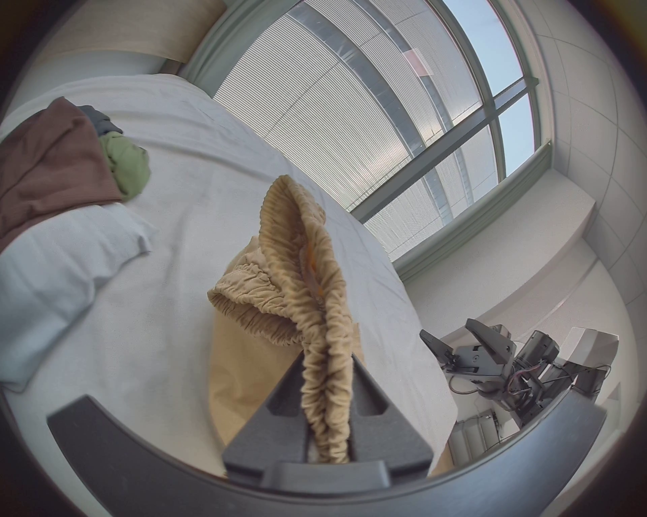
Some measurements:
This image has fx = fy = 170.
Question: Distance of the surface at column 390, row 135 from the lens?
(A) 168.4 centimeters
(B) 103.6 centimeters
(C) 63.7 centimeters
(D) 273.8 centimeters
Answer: B

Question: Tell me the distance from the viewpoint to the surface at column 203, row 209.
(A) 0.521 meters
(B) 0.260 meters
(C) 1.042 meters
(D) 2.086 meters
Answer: B

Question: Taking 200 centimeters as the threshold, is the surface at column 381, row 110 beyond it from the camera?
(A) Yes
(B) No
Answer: B

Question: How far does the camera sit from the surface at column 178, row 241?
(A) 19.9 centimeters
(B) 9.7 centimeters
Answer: A

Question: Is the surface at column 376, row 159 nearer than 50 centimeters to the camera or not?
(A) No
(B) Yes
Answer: A

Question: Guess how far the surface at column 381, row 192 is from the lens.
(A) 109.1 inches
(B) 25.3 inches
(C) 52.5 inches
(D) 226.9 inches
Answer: C

